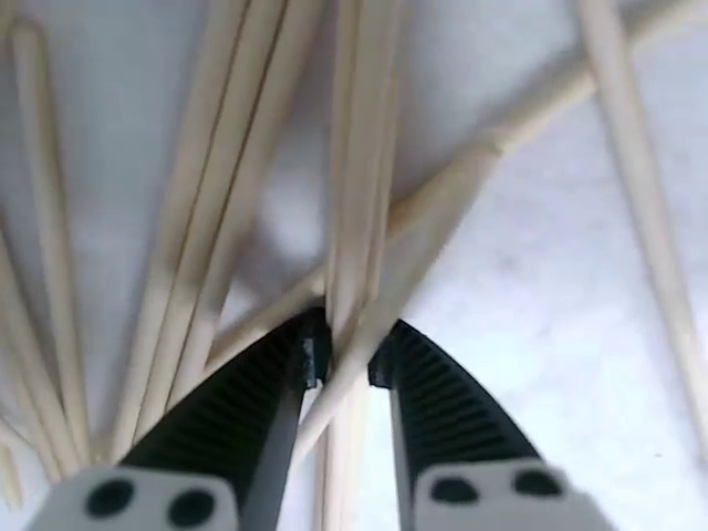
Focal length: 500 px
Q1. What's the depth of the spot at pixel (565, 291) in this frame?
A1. The spot at pixel (565, 291) lies at roughly 0.113 meters from the camera.

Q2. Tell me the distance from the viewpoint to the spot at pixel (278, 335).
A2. Looking through the camera, the spot at pixel (278, 335) is about 0.116 meters away.

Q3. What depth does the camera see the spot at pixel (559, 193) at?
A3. The spot at pixel (559, 193) is at a depth of 0.099 meters.

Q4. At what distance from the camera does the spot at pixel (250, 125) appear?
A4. From the lens, the spot at pixel (250, 125) is about 0.093 meters away.

